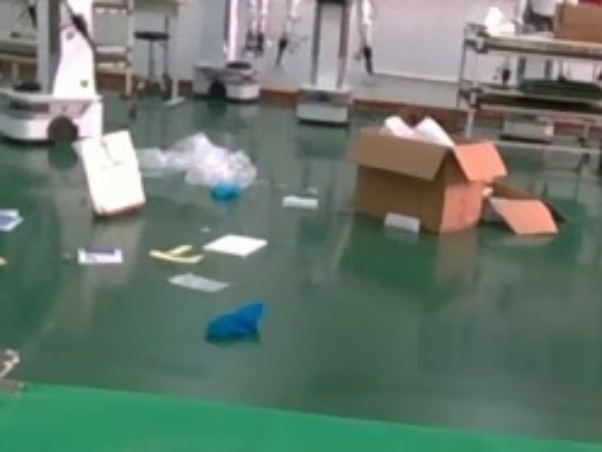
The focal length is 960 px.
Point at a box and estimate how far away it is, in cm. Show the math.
Position in the image: (430, 183)
Endpoints: (357, 175), (485, 190)
Apparent size = sqrt((485 - 357)^2 + (190 - 175)^2) = 129 px
Real size ≈ 60.3 cm
Depth = focal length * real size / apparent size = 960 * 60.3 / 129 = 448.7 cm
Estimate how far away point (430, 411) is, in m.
2.671
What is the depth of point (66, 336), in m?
2.872
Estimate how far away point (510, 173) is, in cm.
560.2
